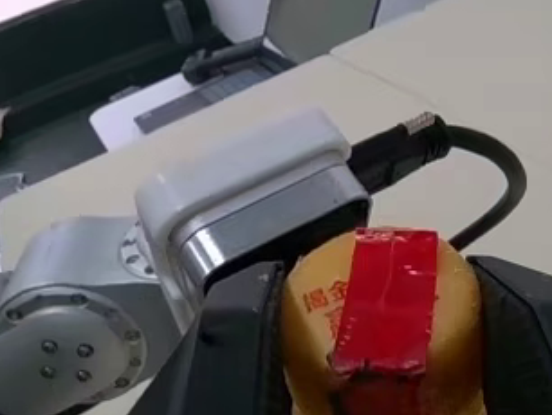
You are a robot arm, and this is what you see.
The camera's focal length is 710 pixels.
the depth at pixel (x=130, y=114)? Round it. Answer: 120 cm
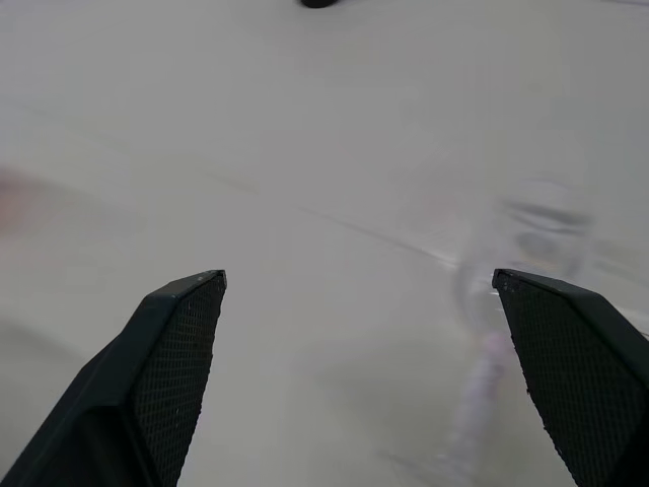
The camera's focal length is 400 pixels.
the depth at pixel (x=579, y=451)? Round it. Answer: 7 cm
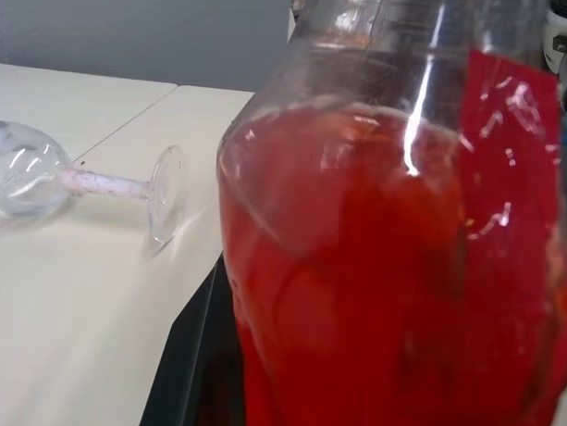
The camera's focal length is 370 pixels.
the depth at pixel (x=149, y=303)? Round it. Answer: 23 cm
